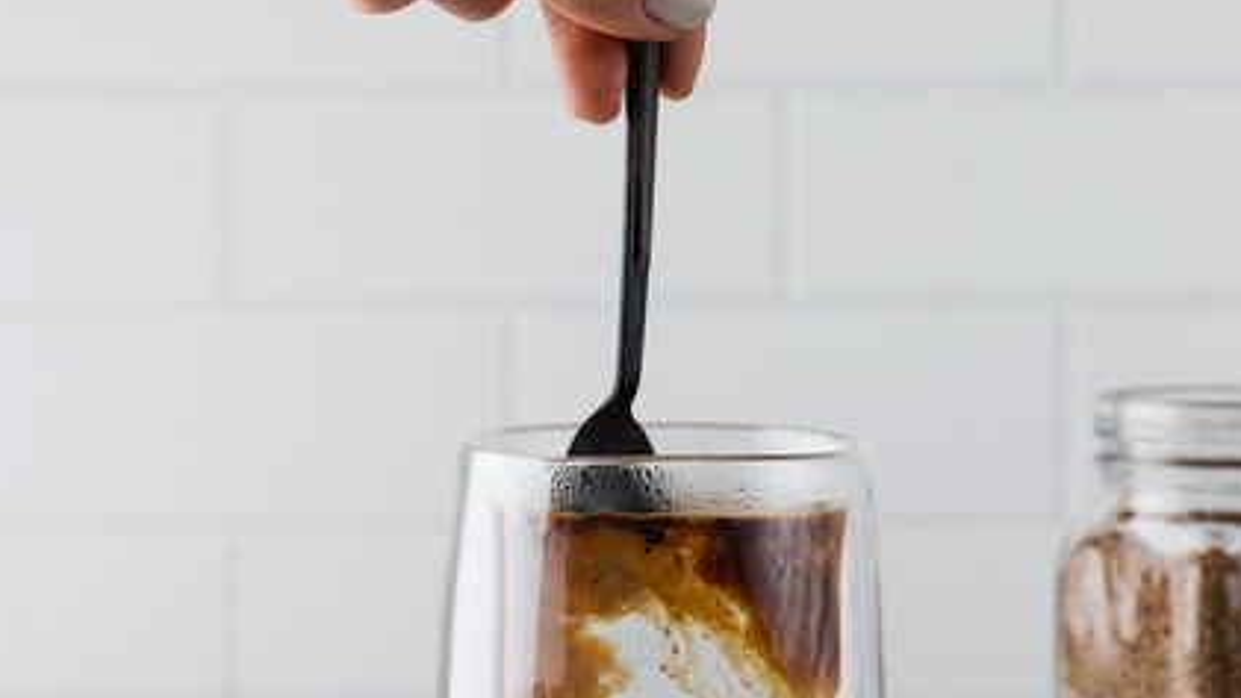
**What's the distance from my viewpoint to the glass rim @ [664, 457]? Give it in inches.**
30.9

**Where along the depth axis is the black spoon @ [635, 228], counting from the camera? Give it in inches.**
32.2

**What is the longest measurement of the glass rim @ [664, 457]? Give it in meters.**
0.082

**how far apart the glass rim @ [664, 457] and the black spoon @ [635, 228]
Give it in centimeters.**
5.8

